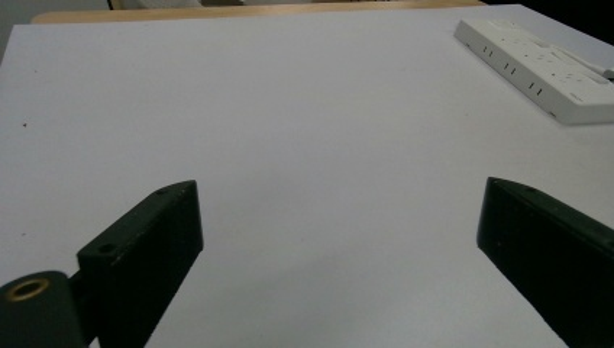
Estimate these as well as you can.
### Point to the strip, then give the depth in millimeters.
(540, 68), 342 mm

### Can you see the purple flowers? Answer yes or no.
No.

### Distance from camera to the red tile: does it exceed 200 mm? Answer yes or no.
Not visible.

